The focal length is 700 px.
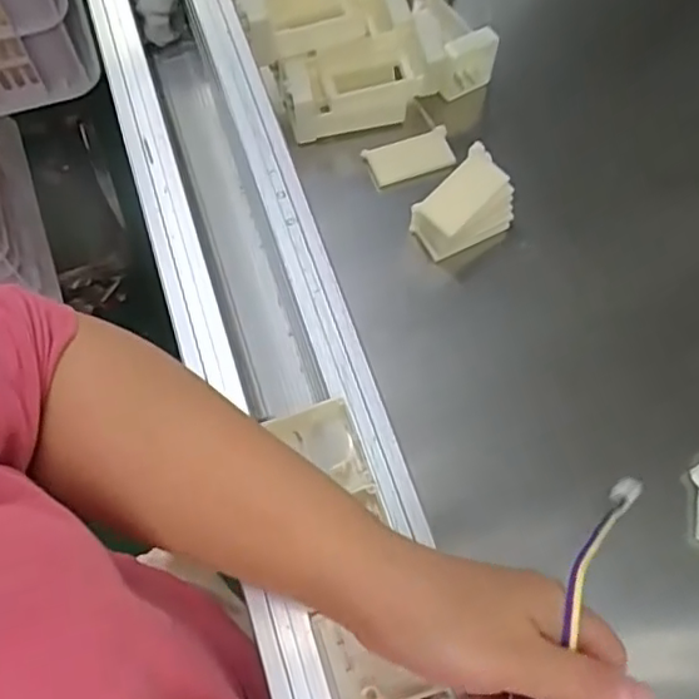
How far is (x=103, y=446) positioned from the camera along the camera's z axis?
26.6 cm

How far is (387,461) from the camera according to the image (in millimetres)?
390

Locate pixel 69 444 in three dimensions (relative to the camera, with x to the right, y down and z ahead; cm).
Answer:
(-10.8, 3.6, 26.8)

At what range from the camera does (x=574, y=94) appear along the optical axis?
1.438m

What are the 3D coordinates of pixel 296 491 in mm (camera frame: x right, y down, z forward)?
(-21, 55, 271)

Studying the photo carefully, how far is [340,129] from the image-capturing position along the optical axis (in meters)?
0.622

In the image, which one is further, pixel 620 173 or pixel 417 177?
pixel 620 173

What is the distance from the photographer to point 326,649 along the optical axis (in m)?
0.335

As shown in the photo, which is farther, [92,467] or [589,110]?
[589,110]

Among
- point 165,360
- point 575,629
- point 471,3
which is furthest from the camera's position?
point 471,3

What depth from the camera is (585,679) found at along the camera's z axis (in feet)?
0.826

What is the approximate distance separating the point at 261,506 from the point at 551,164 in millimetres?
1502

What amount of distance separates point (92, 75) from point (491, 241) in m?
0.588

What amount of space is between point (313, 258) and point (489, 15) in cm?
84.8

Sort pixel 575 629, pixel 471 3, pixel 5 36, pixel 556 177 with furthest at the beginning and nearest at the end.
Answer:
1. pixel 556 177
2. pixel 471 3
3. pixel 5 36
4. pixel 575 629

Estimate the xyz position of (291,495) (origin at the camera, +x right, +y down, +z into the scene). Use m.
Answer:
(-0.023, 0.057, 0.270)

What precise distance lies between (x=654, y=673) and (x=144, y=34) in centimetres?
78.9

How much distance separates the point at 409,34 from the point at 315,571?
482mm

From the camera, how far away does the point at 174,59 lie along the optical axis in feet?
2.202

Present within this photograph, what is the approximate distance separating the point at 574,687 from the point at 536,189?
1.537 m

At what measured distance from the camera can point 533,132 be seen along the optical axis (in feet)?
4.892

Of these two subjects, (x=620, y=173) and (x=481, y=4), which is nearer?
(x=481, y=4)

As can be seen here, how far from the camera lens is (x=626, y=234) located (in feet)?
6.061
